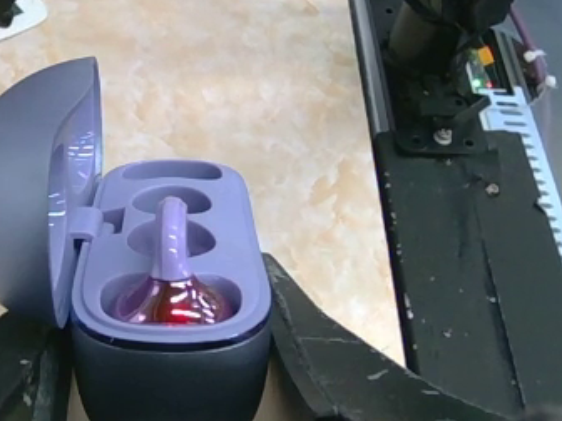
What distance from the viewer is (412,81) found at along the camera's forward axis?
0.589 meters

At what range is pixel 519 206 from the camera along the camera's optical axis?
552 millimetres

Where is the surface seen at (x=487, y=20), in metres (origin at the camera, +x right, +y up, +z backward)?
(0.140, 0.132, -0.519)

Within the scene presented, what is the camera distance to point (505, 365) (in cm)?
48.4

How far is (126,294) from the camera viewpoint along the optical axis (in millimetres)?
97

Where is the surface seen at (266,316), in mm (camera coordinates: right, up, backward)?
(-2, -14, -96)

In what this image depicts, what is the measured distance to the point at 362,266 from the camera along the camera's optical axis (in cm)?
50.6

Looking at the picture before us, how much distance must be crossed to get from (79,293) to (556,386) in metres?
0.440

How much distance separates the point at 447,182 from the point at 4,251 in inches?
19.26

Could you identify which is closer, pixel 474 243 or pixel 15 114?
pixel 15 114

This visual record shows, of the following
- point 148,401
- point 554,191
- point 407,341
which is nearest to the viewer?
point 148,401

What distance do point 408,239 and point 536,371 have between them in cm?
11.3

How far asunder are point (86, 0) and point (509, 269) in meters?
0.392

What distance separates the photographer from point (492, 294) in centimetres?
51.0

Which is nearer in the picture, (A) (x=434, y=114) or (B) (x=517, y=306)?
(B) (x=517, y=306)

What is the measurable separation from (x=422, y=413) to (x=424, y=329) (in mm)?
423

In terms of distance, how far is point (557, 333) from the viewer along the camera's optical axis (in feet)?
1.643

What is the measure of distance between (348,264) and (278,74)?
17.5 centimetres

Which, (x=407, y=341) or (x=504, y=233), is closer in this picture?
(x=407, y=341)

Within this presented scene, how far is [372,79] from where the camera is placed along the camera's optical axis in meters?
0.600

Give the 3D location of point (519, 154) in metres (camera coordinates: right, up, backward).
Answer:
(0.177, 0.043, -0.578)

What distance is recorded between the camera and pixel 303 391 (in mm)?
81

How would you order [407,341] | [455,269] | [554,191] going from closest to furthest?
[407,341], [455,269], [554,191]
